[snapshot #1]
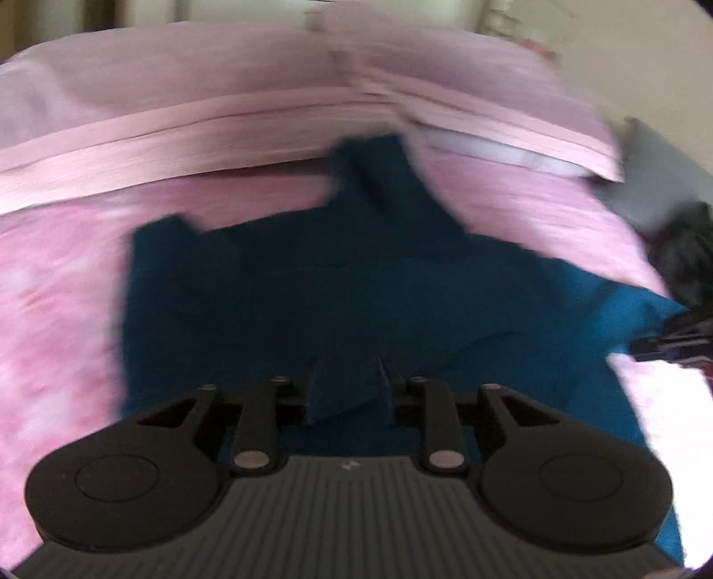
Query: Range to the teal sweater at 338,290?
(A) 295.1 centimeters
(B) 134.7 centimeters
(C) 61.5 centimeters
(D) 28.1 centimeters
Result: D
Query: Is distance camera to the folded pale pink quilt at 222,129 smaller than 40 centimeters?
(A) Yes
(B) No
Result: A
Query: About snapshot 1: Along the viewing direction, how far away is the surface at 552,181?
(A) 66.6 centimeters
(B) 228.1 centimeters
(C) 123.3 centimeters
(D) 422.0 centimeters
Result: A
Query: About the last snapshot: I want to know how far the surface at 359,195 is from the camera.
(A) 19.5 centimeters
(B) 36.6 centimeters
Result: B
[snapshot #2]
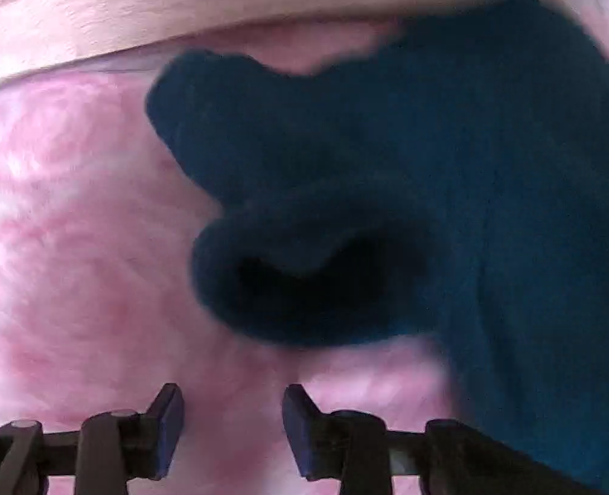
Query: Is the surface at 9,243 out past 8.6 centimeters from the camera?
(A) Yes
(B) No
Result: A
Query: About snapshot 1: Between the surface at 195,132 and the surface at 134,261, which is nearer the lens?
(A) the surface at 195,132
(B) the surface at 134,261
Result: B
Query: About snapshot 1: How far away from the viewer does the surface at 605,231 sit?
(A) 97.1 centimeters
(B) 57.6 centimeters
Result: B
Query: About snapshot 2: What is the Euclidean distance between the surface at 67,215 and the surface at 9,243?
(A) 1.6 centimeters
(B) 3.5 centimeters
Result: B
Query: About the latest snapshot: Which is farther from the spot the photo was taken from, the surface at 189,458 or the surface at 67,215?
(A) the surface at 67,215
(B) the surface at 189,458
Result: A
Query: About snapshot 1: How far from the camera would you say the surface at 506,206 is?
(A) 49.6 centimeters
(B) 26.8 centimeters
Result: A
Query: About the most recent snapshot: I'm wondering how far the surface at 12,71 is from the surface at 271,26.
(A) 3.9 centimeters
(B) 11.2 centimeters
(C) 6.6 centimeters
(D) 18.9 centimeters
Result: D
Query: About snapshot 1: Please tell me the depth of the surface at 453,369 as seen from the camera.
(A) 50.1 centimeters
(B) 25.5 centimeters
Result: B
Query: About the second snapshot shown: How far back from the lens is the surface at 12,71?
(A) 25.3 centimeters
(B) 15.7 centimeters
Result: A
